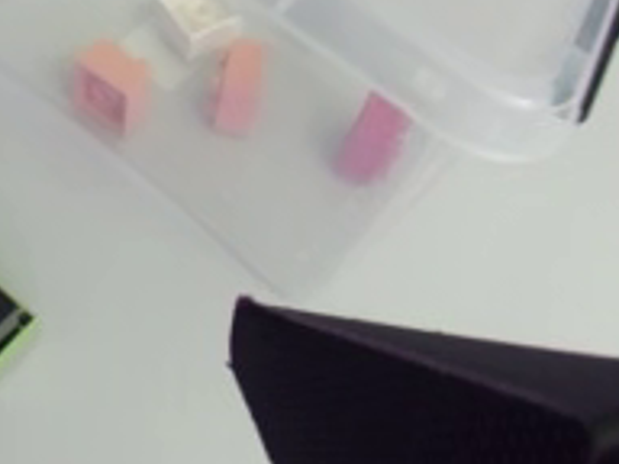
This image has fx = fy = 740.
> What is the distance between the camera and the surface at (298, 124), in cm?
Roughly 22.4 cm
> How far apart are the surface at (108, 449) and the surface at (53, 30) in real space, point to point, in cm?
Roughly 17.1 cm
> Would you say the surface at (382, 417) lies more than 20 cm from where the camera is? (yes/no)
No
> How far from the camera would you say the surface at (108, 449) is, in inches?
Roughly 10.6 in
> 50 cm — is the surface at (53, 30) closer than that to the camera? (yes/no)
Yes
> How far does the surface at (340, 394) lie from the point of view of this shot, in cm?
Roughly 8.4 cm
